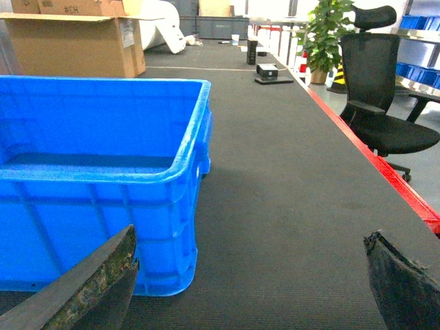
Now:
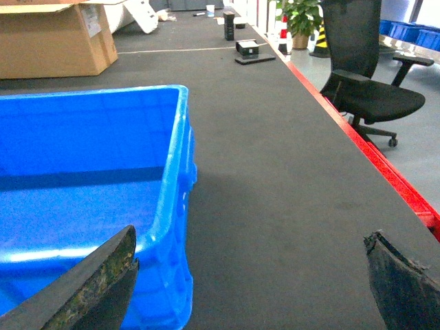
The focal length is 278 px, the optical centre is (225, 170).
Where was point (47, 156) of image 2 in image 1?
[74, 136]
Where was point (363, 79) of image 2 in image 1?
[378, 110]
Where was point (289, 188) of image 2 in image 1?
[297, 186]
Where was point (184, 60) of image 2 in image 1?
[207, 76]
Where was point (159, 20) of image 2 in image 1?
[187, 44]
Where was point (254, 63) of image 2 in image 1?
[272, 84]
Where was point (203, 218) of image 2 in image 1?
[212, 203]
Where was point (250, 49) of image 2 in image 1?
[270, 72]
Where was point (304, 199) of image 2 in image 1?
[311, 196]
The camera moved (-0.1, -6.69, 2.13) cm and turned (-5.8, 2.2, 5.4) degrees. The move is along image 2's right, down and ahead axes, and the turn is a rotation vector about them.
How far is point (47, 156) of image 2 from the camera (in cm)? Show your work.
In image 1: (74, 136)
Lens distortion: small
Corrected for the turn = (74, 136) rotated by (5.8, -2.2, -5.4) degrees = (53, 121)
Shift in y = 121 − 156 = -35 px
Pixels from centre = 121 − 170 = -49 px
Depth = (focal length × move down − pixels from centre × move ahead) / shift = (278 × (-6.69) − (-49) × 2.13) / (-35) = (-1859.82 − (-104.37)) / (-35) = -1755.45 / (-35) = 50.2 cm
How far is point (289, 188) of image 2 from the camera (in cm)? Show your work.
In image 1: (297, 186)
Lens distortion: small
Corrected for the turn = (297, 186) rotated by (5.8, -2.2, -5.4) degrees = (286, 152)
Shift in y = 152 − 188 = -36 px
Pixels from centre = 152 − 170 = -18 px
Depth = (focal length × move down − pixels from centre × move ahead) / shift = (278 × (-6.69) − (-18) × 2.13) / (-36) = (-1859.82 − (-38.34)) / (-36) = -1821.48 / (-36) = 50.6 cm
